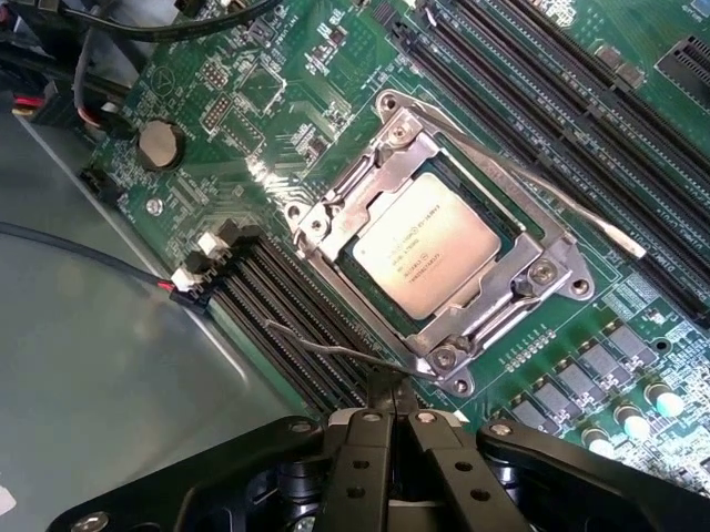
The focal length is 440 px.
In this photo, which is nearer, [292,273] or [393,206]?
[393,206]

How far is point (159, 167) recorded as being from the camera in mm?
191

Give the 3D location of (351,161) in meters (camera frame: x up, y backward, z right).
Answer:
(0.042, -0.169, -0.001)

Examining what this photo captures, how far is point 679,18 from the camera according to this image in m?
0.13

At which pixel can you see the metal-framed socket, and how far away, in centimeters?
(488, 306), 15.3 centimeters

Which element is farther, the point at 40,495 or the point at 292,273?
the point at 292,273

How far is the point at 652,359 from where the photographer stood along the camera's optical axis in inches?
5.70

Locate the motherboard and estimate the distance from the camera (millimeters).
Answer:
(266, 100), 176 millimeters

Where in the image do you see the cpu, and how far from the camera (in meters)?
[427, 246], 0.156 meters

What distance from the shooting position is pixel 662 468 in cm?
14.9

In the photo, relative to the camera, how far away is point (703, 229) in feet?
0.44

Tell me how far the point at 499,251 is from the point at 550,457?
0.247 feet

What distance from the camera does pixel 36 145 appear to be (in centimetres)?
20.0

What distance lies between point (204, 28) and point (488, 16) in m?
0.10

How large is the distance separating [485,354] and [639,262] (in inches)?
2.34

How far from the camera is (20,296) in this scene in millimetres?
140

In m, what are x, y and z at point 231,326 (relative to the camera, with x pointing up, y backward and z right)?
(-0.025, -0.194, -0.055)

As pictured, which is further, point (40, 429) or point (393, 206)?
point (393, 206)

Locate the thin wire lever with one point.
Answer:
(332, 353)

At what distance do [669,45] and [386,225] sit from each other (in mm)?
104

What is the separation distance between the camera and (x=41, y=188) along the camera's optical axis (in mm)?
183
